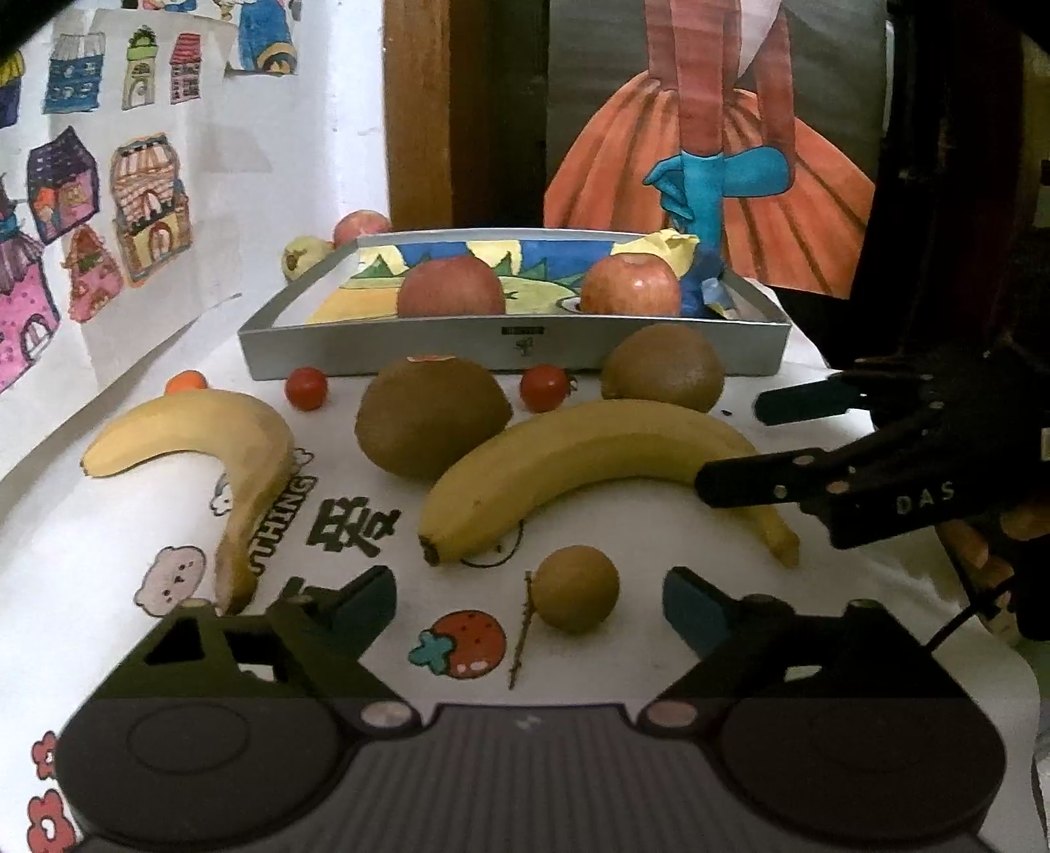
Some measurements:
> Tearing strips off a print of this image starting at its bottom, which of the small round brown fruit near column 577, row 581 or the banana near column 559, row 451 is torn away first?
the small round brown fruit
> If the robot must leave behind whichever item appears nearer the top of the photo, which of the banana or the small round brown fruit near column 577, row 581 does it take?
the small round brown fruit
